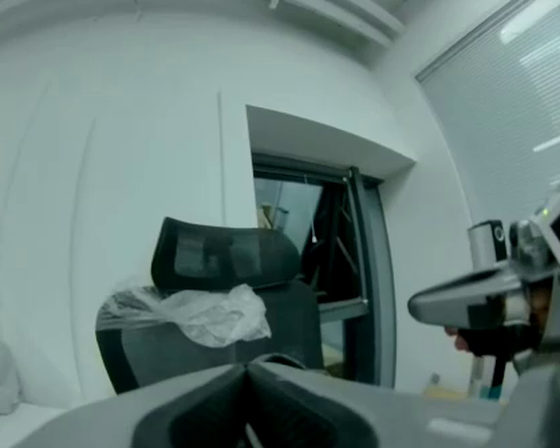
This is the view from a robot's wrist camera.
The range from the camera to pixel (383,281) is one hundred forty-four centimetres.
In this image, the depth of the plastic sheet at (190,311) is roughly twenty-nine centimetres.
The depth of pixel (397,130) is one hundred forty-two centimetres.
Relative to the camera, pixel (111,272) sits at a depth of forty-five centimetres.
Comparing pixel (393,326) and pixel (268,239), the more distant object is pixel (393,326).
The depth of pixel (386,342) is one hundred thirty-one centimetres.
